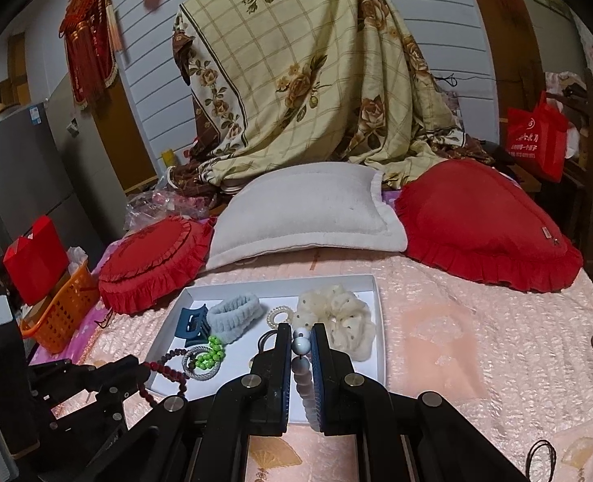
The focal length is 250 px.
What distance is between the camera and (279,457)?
0.19 m

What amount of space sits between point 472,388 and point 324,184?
0.41 metres

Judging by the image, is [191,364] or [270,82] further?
[270,82]

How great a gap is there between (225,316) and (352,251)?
0.821ft

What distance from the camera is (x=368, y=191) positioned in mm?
477

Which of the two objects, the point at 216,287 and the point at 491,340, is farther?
the point at 216,287

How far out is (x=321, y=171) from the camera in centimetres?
51.9

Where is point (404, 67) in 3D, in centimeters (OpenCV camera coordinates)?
(36.8, -61.4, 66.2)

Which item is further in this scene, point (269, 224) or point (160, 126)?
point (160, 126)

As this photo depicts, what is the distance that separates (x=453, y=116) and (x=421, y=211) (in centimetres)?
67.3

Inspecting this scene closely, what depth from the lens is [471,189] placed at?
0.37 meters

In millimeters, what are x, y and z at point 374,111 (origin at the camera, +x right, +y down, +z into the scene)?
(269, -458, 764)

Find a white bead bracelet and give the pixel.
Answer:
(301, 369)

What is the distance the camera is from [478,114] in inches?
31.38

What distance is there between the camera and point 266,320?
1.163ft

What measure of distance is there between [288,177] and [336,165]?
0.12 m

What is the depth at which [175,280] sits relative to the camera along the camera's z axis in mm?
442

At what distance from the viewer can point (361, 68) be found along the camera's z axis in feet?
2.30
